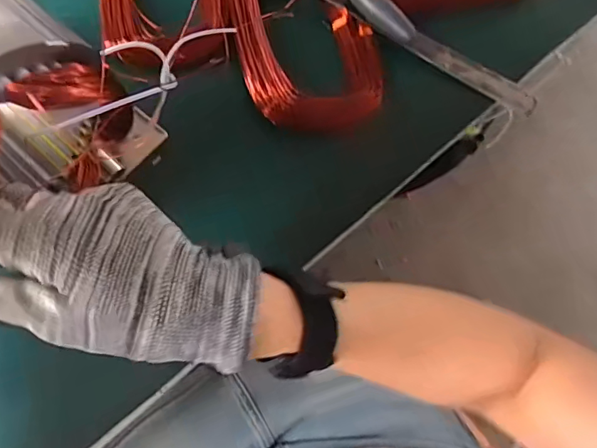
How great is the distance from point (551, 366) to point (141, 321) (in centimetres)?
23.0

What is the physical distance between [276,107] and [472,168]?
866 mm

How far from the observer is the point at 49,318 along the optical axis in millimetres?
207

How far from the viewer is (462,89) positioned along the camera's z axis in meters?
0.458

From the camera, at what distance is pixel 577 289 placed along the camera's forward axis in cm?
123.7

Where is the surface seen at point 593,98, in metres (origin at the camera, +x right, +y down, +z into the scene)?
(0.627, -0.286, 1.228)

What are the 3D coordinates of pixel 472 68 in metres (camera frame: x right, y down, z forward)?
(0.142, -0.135, 0.452)

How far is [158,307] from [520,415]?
22.1 cm

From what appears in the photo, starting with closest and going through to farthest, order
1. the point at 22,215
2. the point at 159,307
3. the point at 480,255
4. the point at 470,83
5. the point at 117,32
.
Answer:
the point at 22,215, the point at 159,307, the point at 117,32, the point at 470,83, the point at 480,255

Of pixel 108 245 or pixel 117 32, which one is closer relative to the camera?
pixel 108 245

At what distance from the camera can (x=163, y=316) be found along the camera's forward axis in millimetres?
216

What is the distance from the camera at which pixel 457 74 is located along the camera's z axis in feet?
1.479

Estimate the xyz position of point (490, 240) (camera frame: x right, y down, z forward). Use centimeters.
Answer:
(41.8, 2.8, 126.1)

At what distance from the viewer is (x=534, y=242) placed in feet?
3.988

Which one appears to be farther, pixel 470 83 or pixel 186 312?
pixel 470 83

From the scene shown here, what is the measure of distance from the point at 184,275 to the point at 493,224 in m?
1.114

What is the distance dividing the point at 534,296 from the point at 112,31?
3.752ft

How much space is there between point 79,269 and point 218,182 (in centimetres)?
27.0

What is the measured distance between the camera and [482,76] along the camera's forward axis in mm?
452

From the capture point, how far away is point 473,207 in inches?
48.43

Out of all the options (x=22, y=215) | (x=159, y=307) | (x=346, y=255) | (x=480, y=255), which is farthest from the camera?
(x=480, y=255)

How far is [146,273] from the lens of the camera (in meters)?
0.214
